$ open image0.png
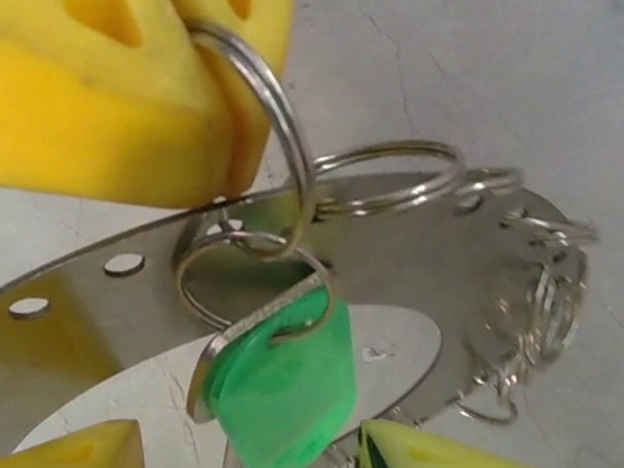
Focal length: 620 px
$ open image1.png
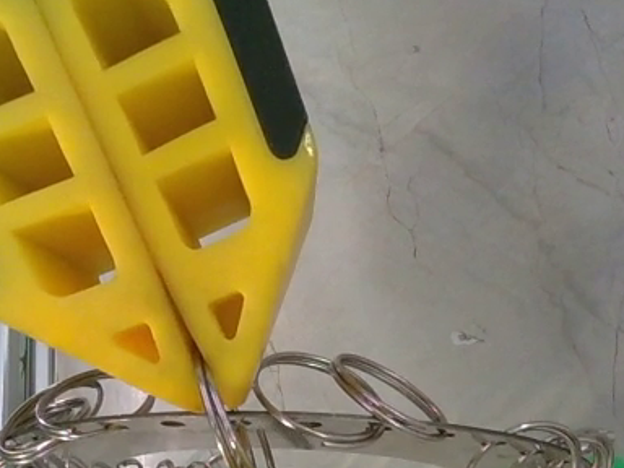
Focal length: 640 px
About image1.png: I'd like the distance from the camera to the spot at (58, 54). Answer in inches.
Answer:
3.0
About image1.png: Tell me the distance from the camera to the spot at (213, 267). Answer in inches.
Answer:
3.3
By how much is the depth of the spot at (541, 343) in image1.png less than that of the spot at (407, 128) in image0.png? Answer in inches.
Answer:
1.9
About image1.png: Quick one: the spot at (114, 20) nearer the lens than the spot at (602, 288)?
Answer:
Yep
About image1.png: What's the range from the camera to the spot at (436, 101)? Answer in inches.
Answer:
11.3
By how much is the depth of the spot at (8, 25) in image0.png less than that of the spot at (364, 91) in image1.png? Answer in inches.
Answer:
9.9
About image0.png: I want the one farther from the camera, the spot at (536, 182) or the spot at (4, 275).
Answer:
spot at (536, 182)
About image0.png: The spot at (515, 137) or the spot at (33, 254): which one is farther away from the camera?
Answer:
spot at (515, 137)
